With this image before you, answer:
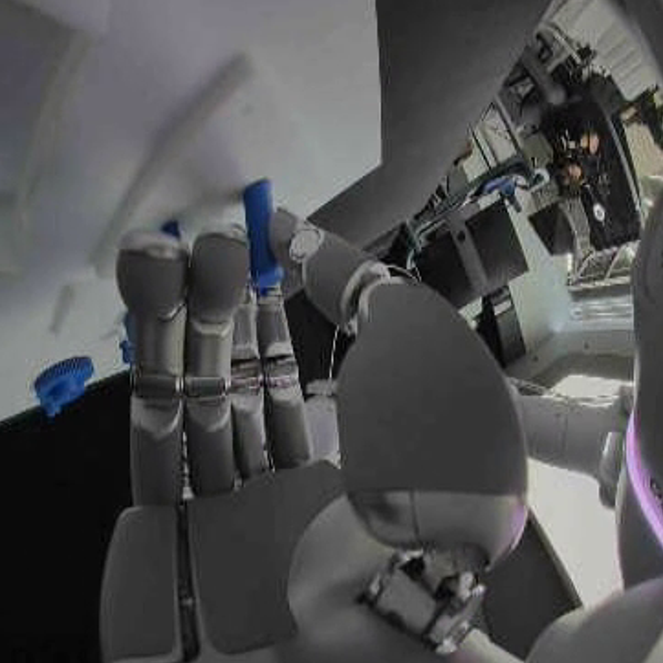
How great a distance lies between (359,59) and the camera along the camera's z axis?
8.3 centimetres

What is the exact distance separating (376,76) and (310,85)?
0.128 ft

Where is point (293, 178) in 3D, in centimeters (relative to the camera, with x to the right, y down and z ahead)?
(-2.3, -7.8, 14.4)

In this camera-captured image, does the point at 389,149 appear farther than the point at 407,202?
No

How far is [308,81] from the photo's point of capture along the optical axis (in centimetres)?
8.2

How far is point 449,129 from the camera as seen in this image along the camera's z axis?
0.200m

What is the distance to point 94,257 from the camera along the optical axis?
0.272 feet

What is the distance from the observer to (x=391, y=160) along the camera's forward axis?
0.681 ft

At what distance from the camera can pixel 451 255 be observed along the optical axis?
99.5cm

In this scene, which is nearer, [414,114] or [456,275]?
[414,114]

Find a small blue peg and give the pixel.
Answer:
(259,229)

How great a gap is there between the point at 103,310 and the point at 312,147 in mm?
163

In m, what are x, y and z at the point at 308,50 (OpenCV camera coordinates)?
(-0.007, -0.083, 0.068)

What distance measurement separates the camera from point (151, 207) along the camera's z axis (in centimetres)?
8.4

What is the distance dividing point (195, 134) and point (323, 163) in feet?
0.310

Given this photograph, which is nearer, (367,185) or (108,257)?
(108,257)

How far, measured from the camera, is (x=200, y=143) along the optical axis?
7.6cm

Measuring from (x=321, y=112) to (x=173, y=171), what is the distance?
0.241 ft
